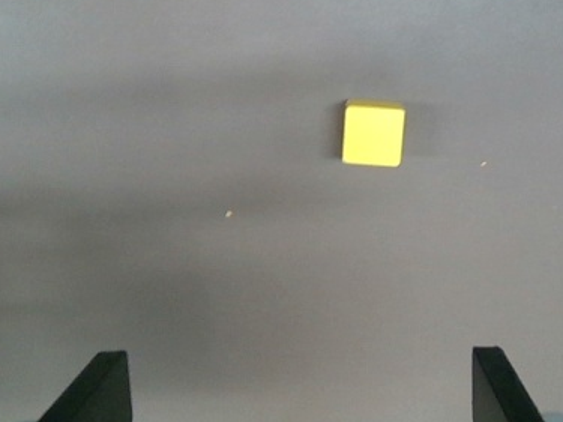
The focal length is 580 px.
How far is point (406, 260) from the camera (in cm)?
56.6
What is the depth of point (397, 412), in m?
0.602
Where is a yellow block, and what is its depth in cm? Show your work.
Position in the image: (374, 132)
Edges: (371, 166), (375, 105)
Apparent size = √((375 − 371)² + (166 − 105)²) = 61 px
True size ≈ 5.3 cm
Depth = focal length × true size ÷ apparent size = 580 × 5.3 ÷ 61 = 50.4 cm
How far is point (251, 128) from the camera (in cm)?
54.0
